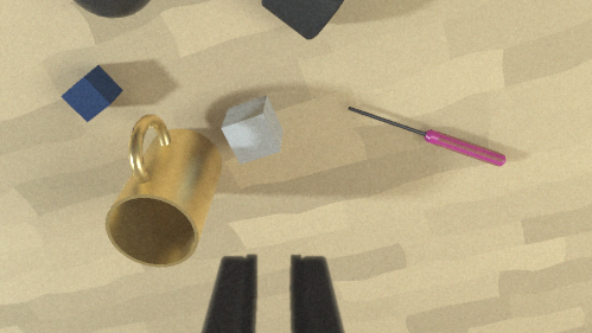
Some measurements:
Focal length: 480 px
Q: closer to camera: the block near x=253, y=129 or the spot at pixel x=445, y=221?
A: block near x=253, y=129
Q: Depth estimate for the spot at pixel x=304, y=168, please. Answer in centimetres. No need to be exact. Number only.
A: 45
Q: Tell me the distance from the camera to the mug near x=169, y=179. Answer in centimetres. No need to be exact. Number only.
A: 36
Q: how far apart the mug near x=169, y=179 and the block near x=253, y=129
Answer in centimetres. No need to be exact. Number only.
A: 8
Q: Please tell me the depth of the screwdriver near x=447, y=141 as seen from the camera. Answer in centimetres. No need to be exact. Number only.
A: 41
